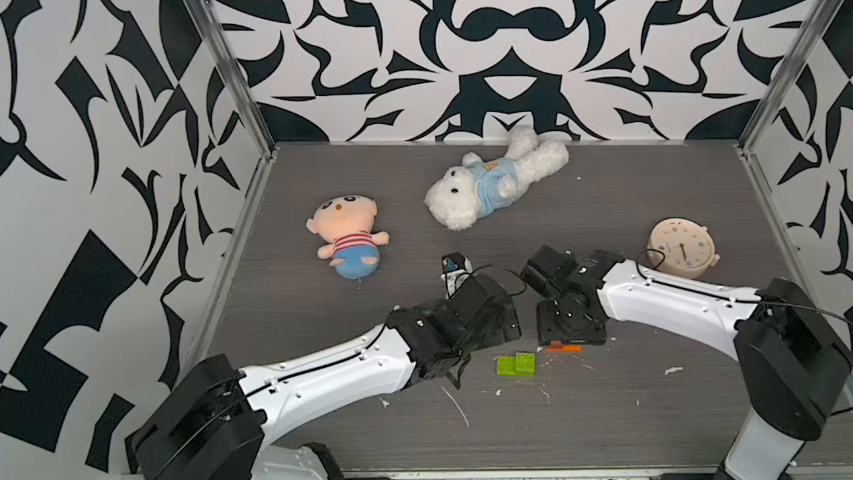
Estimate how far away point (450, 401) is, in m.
0.854
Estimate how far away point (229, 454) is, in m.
0.408
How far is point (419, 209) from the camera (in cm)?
106.2
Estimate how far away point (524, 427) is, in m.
0.825
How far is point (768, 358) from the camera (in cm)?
46.2
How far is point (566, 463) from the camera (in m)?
0.791
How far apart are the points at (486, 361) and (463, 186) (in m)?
0.339
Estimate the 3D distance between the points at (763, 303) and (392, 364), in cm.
38.8
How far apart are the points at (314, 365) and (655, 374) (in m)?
0.616
